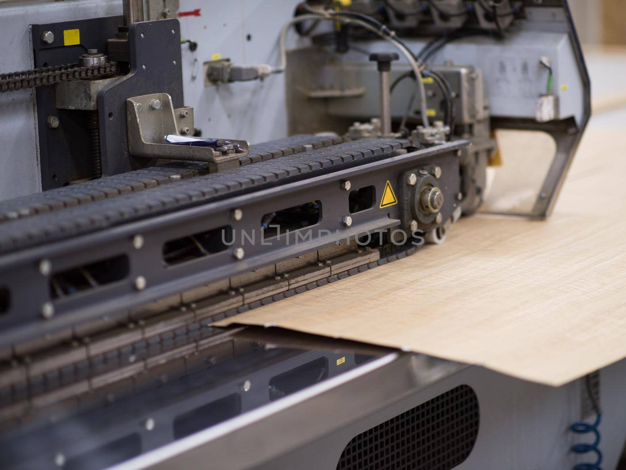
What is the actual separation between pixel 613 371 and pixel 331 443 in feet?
3.27

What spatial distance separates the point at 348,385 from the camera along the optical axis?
1298 millimetres

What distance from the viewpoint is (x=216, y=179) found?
1507 millimetres

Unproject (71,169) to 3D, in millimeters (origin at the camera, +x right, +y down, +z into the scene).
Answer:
(-476, -130, 1745)

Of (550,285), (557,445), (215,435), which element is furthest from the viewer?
(557,445)

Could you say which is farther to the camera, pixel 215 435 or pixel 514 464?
pixel 514 464

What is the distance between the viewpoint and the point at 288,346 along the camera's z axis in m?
1.45

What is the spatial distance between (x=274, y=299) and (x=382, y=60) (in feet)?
2.36

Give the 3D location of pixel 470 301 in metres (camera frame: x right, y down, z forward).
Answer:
(0.29, 0.12, 1.61)

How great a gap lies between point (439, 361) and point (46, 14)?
3.17 ft

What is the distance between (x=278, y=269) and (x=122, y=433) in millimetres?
570

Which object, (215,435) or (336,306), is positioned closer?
(215,435)

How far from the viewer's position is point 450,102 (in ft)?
7.01

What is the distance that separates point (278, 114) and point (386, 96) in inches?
13.0

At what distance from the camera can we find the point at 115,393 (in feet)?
4.12

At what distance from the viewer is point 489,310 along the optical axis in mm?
1558

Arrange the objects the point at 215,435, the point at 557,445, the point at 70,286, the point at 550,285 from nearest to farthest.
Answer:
the point at 215,435 → the point at 70,286 → the point at 550,285 → the point at 557,445

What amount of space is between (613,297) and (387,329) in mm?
476

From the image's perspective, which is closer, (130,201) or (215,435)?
(215,435)

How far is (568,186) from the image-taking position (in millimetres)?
2628

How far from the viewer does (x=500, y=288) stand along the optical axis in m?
1.69

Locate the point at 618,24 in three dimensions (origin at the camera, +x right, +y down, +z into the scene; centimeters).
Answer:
(236, -162, 680)

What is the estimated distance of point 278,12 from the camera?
222cm
